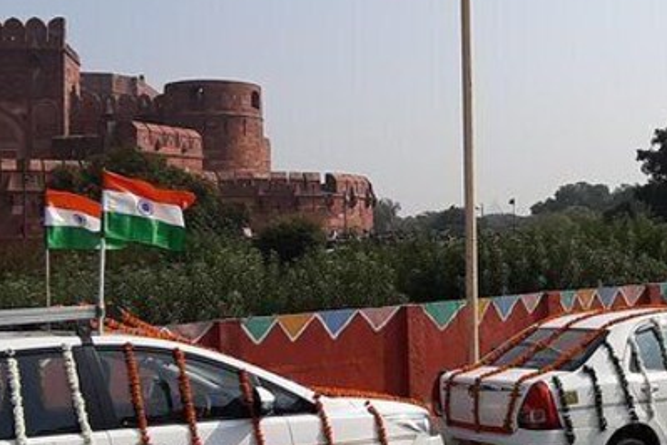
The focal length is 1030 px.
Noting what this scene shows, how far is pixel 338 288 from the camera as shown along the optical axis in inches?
563

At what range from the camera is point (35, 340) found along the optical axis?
549 cm

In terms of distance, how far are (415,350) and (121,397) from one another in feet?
22.4

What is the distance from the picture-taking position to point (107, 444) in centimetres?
539

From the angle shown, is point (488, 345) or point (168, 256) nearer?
point (488, 345)

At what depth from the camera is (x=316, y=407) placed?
620cm

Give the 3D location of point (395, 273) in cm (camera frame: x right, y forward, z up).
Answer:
(94, 1564, -77)

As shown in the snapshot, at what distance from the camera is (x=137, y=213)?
27.0 ft

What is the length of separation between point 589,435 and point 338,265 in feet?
24.6

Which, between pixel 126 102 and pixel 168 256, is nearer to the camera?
pixel 168 256

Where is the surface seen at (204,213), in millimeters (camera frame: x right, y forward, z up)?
(-6718, 53992, 470)

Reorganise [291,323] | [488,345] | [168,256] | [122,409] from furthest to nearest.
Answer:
[168,256] > [488,345] > [291,323] > [122,409]

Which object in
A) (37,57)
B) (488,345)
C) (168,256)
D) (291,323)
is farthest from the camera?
(37,57)

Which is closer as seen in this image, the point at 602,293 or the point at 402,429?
the point at 402,429

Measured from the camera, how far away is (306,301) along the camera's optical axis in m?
13.9

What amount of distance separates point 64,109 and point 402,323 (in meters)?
60.0

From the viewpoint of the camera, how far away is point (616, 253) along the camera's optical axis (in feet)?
58.2

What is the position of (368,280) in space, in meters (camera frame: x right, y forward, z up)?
(0.50, 14.66, -0.82)

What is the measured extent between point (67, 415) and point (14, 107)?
65.7 metres

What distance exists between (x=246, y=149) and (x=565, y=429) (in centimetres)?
6905

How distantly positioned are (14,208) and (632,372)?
49.8 meters

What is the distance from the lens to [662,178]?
68463 millimetres

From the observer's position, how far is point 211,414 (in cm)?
582
